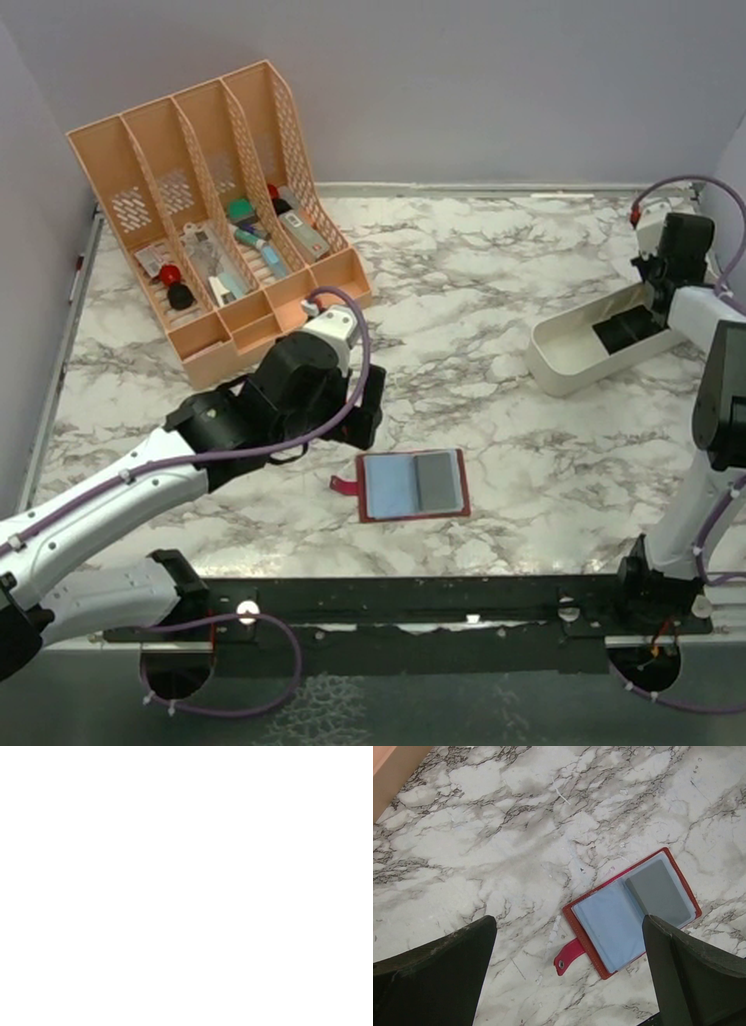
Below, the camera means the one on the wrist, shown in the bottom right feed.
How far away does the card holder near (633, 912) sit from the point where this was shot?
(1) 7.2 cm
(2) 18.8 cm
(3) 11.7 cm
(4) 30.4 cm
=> (4) 30.4 cm
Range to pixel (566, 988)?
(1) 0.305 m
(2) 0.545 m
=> (1) 0.305 m
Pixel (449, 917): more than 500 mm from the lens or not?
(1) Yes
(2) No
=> (2) No
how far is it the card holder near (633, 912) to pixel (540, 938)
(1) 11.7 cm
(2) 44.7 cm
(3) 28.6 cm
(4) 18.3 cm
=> (1) 11.7 cm
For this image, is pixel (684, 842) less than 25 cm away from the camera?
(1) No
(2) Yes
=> (1) No
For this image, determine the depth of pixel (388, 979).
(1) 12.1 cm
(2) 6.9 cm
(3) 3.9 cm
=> (2) 6.9 cm
